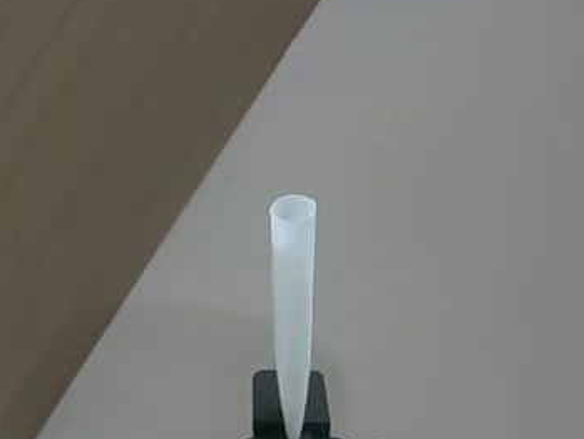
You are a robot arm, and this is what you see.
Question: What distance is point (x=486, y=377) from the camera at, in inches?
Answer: Estimated at 23.1 in.

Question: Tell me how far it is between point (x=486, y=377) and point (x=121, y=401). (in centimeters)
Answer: About 37.0 cm apart.

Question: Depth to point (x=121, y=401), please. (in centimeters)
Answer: Somewhere near 68.4 cm.

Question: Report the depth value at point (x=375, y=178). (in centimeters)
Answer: Its depth is about 62.8 cm.

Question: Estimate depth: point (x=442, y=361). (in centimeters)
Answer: Roughly 59.7 cm.

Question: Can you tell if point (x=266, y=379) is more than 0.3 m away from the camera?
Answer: no

